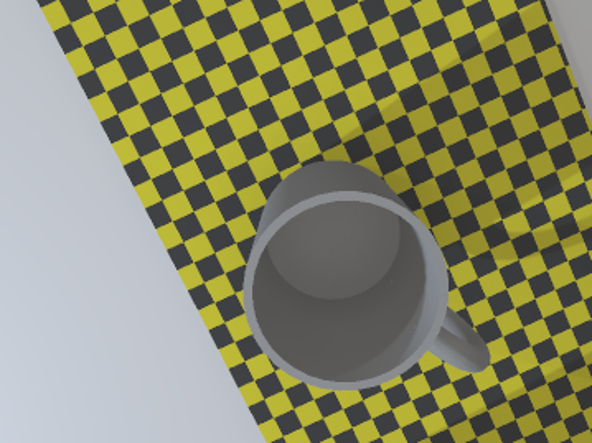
How much distance separates the camera from the mug at (350, 284)? I need it in cm. approximately 35.6 cm
What is the Euclidean distance between the surface at (221, 209) and the mug at (350, 284)? I need it in cm. approximately 6.8 cm
For this image, is the surface at (221, 209) less than 30 cm away from the camera? Yes or no? no
How much distance separates the camera from the surface at (239, 177)? I need it in cm. approximately 35.2 cm
